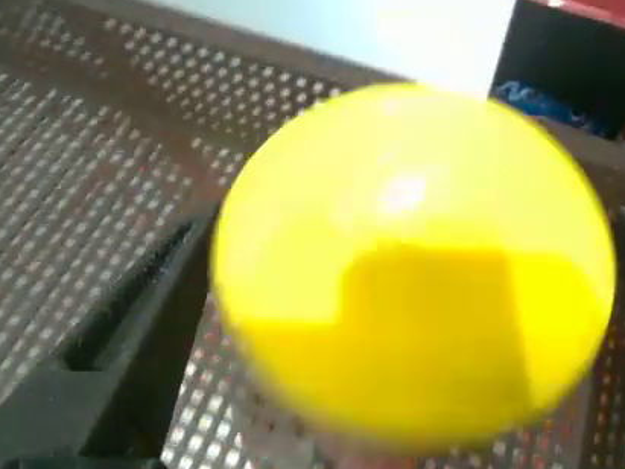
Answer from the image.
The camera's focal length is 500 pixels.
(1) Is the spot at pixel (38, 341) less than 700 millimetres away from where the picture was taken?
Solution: yep
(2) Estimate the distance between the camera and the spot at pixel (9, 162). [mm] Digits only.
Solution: 336
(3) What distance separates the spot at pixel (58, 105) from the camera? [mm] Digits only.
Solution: 344
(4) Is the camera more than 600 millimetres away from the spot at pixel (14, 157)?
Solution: nope
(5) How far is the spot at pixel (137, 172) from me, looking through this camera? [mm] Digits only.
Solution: 324
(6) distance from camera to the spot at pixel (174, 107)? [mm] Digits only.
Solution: 316
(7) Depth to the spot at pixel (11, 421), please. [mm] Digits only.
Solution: 76
